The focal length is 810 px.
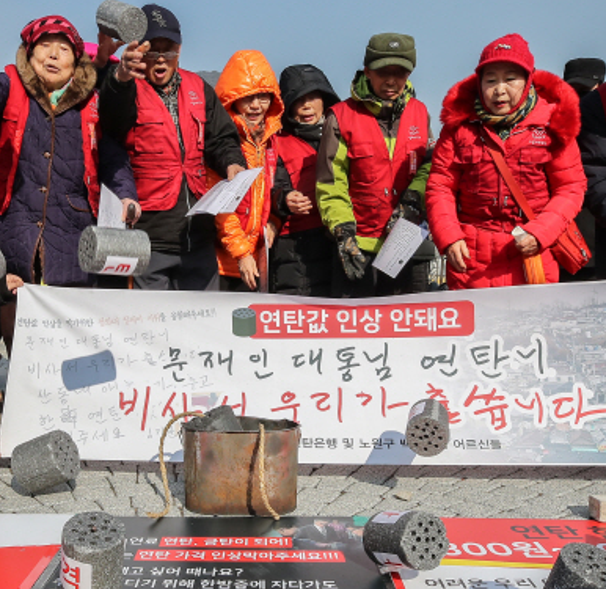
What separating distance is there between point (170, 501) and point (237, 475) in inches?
15.6

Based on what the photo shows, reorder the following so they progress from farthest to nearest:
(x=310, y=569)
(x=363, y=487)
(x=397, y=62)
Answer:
(x=397, y=62), (x=363, y=487), (x=310, y=569)

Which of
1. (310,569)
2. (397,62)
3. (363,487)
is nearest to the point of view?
(310,569)

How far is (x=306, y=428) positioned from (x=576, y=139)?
2239 mm

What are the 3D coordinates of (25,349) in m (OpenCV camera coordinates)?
(-1.49, 0.29, 4.29)

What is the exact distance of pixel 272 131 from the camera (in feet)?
17.6

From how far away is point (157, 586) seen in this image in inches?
99.9

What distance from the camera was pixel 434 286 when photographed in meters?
10.1

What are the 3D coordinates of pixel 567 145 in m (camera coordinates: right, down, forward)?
(1.41, -0.79, 4.46)

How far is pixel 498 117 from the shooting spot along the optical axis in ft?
14.3

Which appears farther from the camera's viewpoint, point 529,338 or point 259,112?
point 259,112

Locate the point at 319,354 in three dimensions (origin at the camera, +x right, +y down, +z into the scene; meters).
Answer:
(0.09, 0.32, 4.30)

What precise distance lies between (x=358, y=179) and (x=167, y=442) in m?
1.96

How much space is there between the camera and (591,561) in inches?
93.5

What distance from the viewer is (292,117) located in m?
5.69

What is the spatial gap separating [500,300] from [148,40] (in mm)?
2453

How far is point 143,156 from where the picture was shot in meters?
4.70

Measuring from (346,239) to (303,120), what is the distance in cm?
123

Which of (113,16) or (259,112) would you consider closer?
(113,16)

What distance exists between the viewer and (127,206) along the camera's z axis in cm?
437

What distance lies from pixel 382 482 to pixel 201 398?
1.04 m

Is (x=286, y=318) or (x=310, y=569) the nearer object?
(x=310, y=569)

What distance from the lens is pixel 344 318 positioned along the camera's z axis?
4344mm
